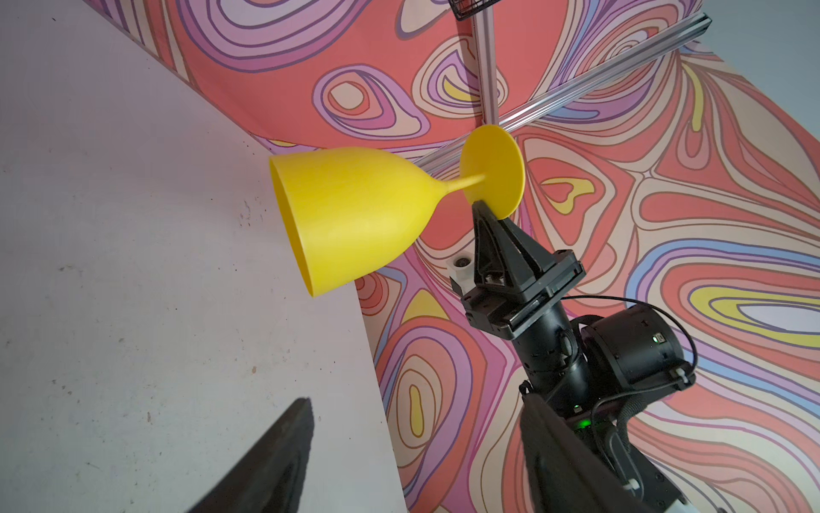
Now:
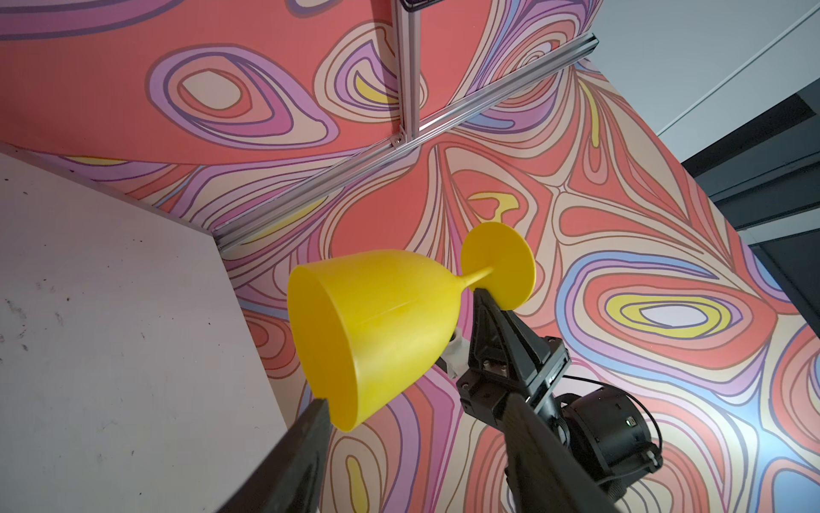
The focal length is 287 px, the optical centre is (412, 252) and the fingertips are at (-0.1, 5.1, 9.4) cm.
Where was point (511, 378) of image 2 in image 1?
[507, 285]
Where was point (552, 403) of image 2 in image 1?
[557, 314]
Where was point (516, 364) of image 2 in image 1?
[511, 271]
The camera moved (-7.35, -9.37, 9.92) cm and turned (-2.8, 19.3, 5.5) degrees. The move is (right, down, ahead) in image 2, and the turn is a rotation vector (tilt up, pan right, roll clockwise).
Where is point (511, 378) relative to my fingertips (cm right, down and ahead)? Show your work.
In image 1: (507, 285)
Lens distortion: small
Without the rotation = (507, 285) rotated by (2.8, -19.3, -5.5) degrees = (409, 265)
Parallax in y = 265 - 378 = -113 px
Pixels from centre = 265 - 252 = 13 px
Depth = (focal length * move down - pixels from centre * move ahead) / parallax = (287 * (-9.37) - 13 * 9.92) / (-113) = (-2689.19 - 128.96) / (-113) = -2818.15 / (-113) = 24.9 cm
Right of the camera ≈ 8.6 cm
Down from the camera ≈ 10.3 cm
From the fingertips = (right, down, depth) - fingertips = (8.6, 10.3, 24.9) - (-0.1, 5.1, 9.4) = (8.7, 5.2, 15.5) cm
Between the fingers? no
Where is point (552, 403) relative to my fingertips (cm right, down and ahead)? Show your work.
In image 1: (557, 314)
Lens distortion: small
Without the rotation = (557, 314) rotated by (2.8, -19.3, -5.5) degrees = (453, 286)
Parallax in y = 286 - 403 = -117 px
Pixels from centre = 286 - 252 = 34 px
Depth = (focal length * move down - pixels from centre * move ahead) / parallax = (287 * (-9.37) - 34 * 9.92) / (-117) = (-2689.19 - 337.28) / (-117) = -3026.47 / (-117) = 25.9 cm
Right of the camera ≈ 12.7 cm
Down from the camera ≈ 12.8 cm
From the fingertips = (right, down, depth) - fingertips = (12.7, 12.8, 25.9) - (-0.1, 5.1, 9.4) = (12.8, 7.7, 16.5) cm
Between the fingers? no
